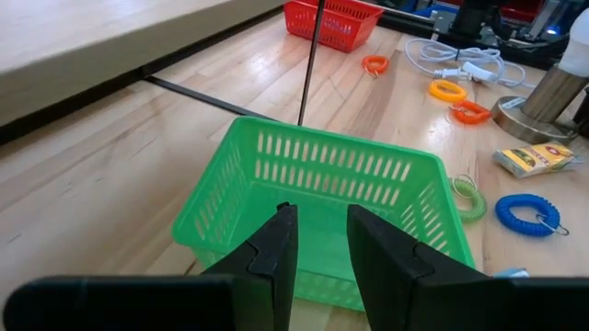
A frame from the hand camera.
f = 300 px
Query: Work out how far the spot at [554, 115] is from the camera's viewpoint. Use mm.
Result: Roughly 363 millimeters.
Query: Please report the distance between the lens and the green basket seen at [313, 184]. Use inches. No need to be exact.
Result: 10 inches or so.
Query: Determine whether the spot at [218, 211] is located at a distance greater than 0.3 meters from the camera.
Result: No.
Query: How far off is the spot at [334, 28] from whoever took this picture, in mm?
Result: It's roughly 491 millimeters from the lens.
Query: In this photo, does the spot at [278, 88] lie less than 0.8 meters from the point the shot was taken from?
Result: Yes.
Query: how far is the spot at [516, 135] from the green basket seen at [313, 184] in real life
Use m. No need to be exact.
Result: It's about 0.29 meters.
